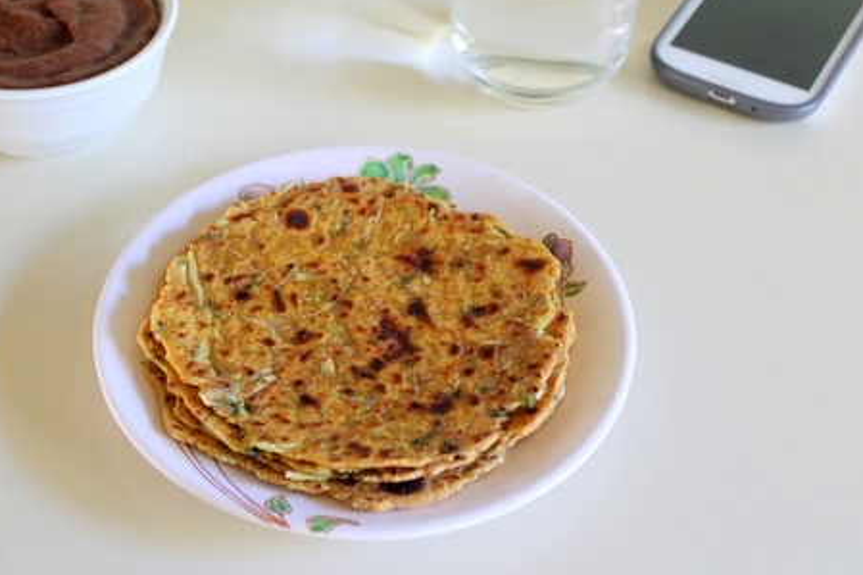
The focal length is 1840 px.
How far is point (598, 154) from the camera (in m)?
0.819
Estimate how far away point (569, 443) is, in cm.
66.9
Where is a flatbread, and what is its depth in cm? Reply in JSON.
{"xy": [358, 343], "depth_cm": 69.8}
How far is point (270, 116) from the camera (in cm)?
83.9
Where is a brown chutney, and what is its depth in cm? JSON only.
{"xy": [31, 20], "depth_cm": 78.7}
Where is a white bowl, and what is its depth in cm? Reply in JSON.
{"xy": [47, 104], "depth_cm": 76.5}
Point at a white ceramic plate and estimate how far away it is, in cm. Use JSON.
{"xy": [325, 514], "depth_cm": 65.1}
